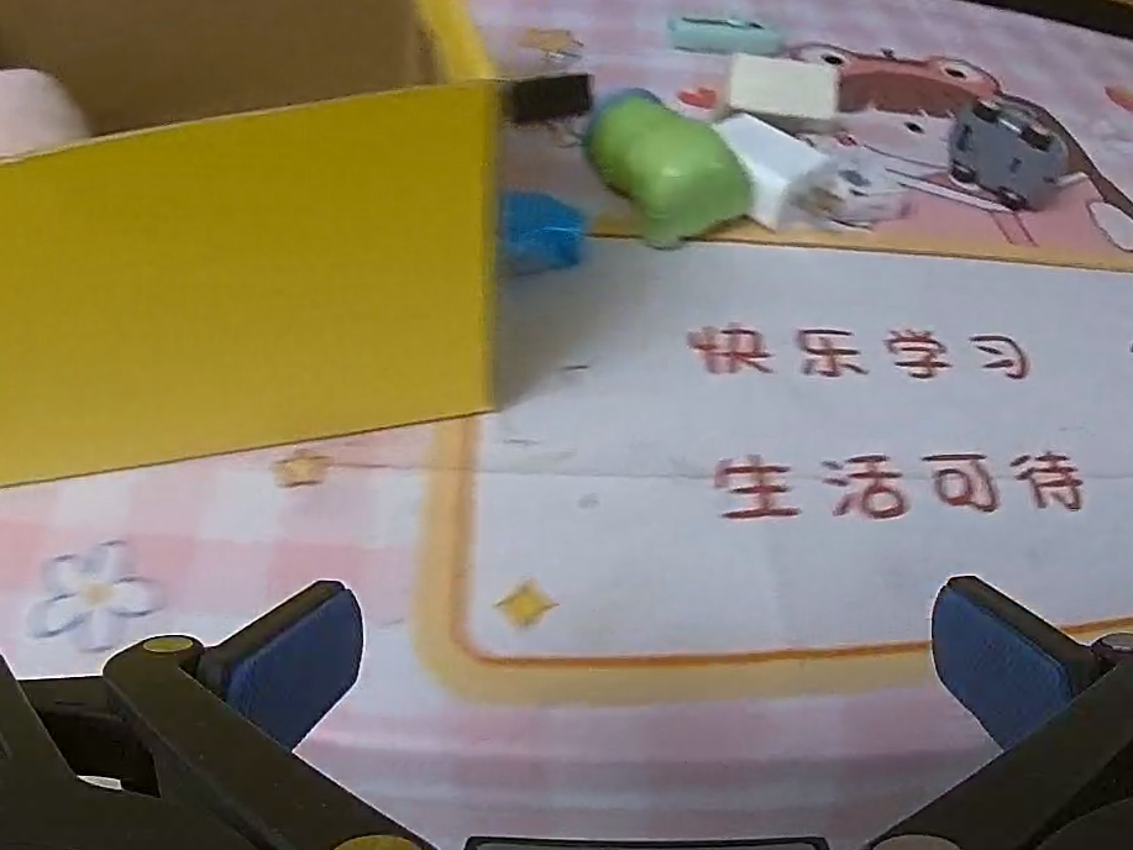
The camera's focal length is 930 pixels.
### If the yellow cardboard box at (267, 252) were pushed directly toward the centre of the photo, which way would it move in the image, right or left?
Right.

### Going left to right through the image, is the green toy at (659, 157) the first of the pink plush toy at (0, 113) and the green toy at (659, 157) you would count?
No.

